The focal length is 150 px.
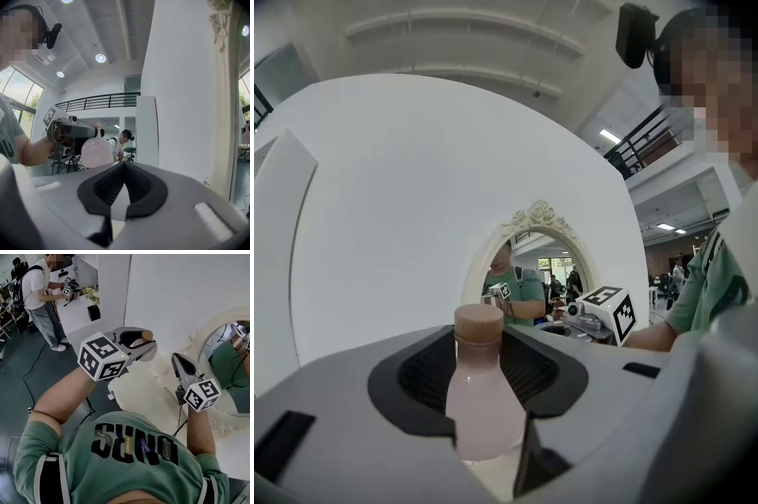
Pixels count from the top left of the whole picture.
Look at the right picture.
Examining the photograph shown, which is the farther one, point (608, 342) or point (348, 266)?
point (348, 266)

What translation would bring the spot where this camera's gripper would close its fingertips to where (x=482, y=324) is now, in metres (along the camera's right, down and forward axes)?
(-0.004, -0.005, -0.016)

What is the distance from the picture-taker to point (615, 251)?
69.8 centimetres

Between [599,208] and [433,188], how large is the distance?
2.553 ft

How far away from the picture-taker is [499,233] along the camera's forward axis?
0.455 metres

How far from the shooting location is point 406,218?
1.319 ft

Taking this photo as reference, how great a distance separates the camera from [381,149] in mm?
401

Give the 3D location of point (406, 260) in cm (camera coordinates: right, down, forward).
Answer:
(-29.5, 2.6, 38.4)

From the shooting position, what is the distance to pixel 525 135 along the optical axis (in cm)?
64.4

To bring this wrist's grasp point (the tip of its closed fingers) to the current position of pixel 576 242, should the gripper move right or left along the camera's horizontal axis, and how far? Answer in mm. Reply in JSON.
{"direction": "right", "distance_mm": 277}

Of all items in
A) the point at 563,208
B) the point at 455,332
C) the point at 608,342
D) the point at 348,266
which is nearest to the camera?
the point at 455,332

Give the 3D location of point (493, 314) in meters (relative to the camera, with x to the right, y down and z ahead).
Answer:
(-0.009, 0.045, 0.101)

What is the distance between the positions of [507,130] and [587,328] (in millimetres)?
819

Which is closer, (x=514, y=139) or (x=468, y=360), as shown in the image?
(x=468, y=360)

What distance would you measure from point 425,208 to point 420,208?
0.66 inches

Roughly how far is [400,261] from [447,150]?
0.459 meters

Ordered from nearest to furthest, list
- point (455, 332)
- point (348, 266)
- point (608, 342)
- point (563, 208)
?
point (455, 332) → point (608, 342) → point (348, 266) → point (563, 208)

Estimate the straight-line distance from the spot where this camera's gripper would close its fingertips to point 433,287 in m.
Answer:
0.352

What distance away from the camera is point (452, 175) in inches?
18.61

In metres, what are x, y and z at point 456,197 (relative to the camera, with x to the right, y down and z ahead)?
(-0.160, -0.186, 0.463)

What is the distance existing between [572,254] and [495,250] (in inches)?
12.65

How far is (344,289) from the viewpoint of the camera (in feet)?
0.977

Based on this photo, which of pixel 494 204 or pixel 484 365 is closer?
pixel 484 365

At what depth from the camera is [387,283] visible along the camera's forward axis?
353 mm

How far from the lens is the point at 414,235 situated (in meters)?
0.403

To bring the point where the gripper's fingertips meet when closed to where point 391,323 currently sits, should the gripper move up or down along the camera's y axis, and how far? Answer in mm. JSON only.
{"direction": "down", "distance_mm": 164}

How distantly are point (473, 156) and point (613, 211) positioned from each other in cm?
80.0
